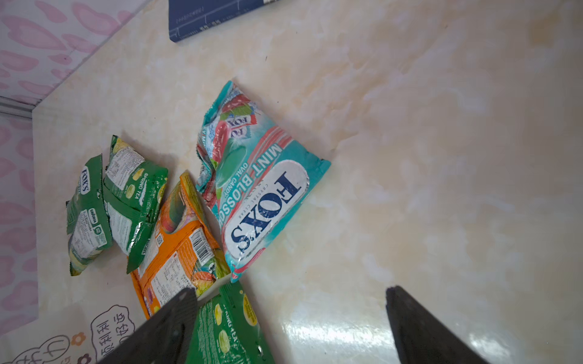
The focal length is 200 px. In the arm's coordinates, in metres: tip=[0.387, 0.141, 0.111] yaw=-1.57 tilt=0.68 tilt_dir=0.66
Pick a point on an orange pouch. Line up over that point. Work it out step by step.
Orange pouch: pixel (183, 262)
Spot straight below the gripper: (336, 247)
Gap right in the image ≈ -0.160 m
Gap up in the image ≈ -0.024 m
Image right, in the arm's axes = (cos(yaw), sin(yaw)) = (cos(-1.57), sin(-1.57)) = (0.001, -1.000)
Image up, in the arm's axes = (-sin(yaw), cos(yaw)) = (1.000, 0.001)
Move = gap right × image right + gap up × image up = -0.160 × (0.001, -1.000) + (-0.024) × (1.000, 0.001) = (-0.024, 0.160) m
Goal = tip + move = (0.387, 0.141) + (-0.024, 0.160) = (0.363, 0.301) m
Length of the move = √((-0.024)² + 0.160²) = 0.162 m
Lined up before the move (within 0.02 m)? 0.162 ≥ 0.02, so no
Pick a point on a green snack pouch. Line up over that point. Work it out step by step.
Green snack pouch: pixel (88, 225)
Spot straight below the gripper: (336, 247)
Gap right in the image ≈ -0.351 m
Gap up in the image ≈ 0.004 m
Image right, in the arm's axes = (cos(yaw), sin(yaw)) = (cos(-1.57), sin(-1.57)) = (0.001, -1.000)
Image up, in the arm's axes = (-sin(yaw), cos(yaw)) = (1.000, 0.001)
Move = gap right × image right + gap up × image up = -0.351 × (0.001, -1.000) + 0.004 × (1.000, 0.001) = (0.004, 0.351) m
Goal = tip + move = (0.387, 0.141) + (0.004, 0.351) = (0.391, 0.492) m
Length of the move = √(0.004² + 0.351²) = 0.351 m
Lined up before the move (within 0.02 m)? 0.351 ≥ 0.02, so no
